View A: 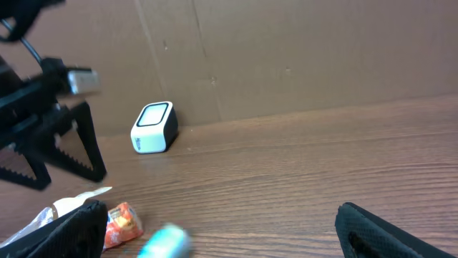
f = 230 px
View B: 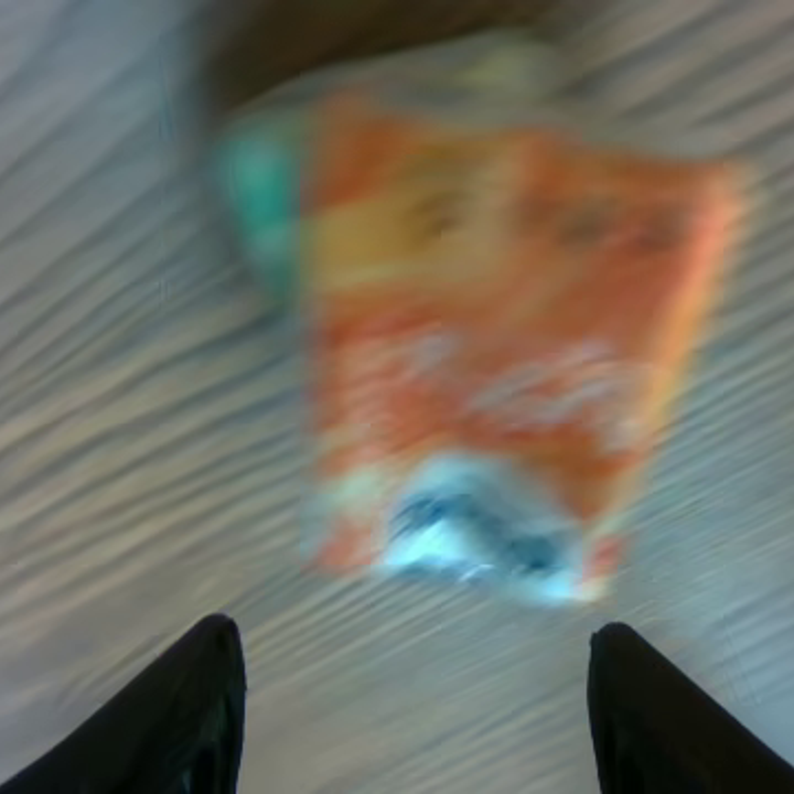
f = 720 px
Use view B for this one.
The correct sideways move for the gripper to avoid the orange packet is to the left.
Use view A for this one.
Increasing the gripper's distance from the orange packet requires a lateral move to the right.
